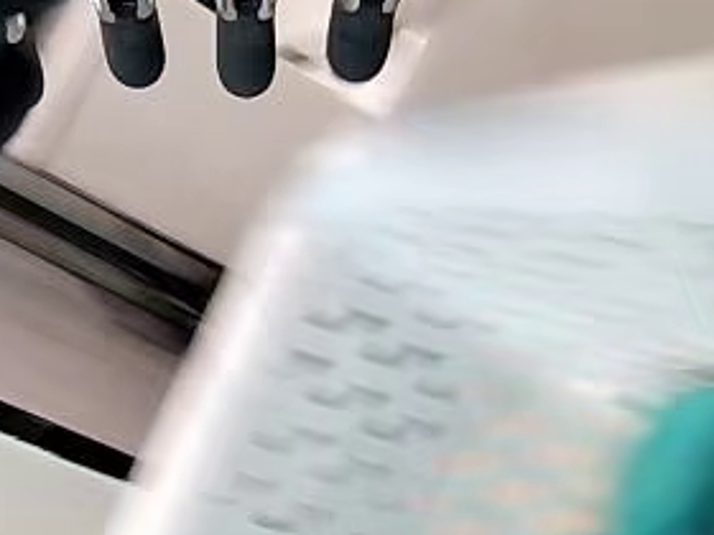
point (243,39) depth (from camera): 8 in.
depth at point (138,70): 8 in.
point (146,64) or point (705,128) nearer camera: Point (705,128).
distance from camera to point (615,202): 6 in.
